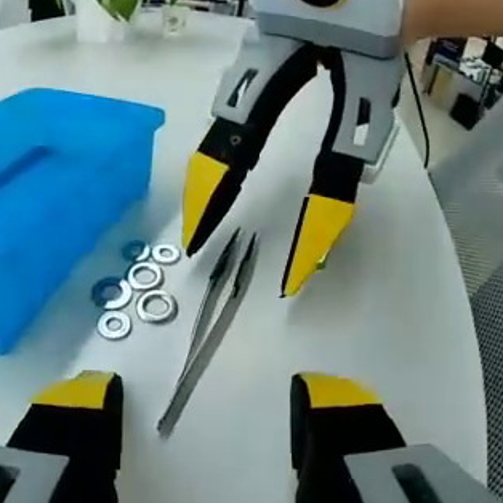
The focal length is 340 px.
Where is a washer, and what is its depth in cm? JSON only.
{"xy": [156, 295], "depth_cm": 15.9}
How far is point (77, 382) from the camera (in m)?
0.097
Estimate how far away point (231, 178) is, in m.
0.162
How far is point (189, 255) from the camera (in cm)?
16.8
